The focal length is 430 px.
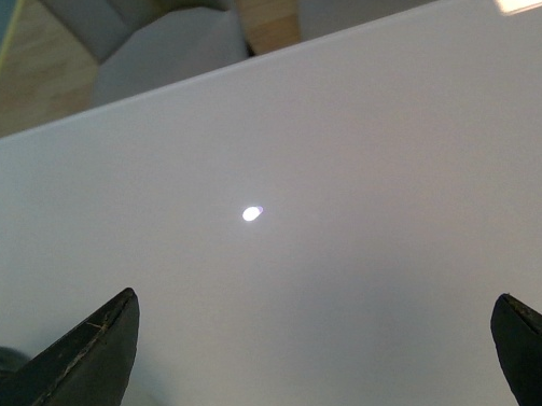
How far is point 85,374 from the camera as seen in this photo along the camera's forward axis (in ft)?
0.250

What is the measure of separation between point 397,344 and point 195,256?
24.0 cm

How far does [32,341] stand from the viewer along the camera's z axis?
49.2cm

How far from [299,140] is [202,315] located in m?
0.246

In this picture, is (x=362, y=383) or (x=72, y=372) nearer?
(x=72, y=372)

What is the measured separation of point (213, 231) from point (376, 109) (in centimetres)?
25.5

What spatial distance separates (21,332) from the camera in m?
0.503

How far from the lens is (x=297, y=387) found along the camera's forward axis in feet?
1.281

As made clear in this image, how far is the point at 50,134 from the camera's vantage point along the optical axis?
2.255 ft

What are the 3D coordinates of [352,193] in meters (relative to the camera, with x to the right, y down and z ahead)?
(0.094, -0.011, 0.489)

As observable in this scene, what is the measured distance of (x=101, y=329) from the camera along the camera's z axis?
8.3 cm

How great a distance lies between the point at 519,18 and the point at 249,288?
499mm

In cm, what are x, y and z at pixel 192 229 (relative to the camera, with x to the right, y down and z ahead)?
(-9.4, 3.3, 51.9)

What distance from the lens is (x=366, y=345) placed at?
1.288ft

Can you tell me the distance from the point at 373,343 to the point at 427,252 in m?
0.107

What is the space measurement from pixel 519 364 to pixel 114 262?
1.642ft

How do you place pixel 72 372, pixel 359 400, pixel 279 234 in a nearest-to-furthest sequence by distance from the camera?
1. pixel 72 372
2. pixel 359 400
3. pixel 279 234

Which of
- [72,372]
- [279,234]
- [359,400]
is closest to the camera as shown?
[72,372]

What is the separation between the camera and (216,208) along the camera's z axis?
52.7 cm

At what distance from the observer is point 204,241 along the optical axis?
1.661 ft

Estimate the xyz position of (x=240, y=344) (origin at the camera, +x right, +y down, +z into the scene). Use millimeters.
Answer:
(-30, 141, 427)

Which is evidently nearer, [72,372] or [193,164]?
[72,372]
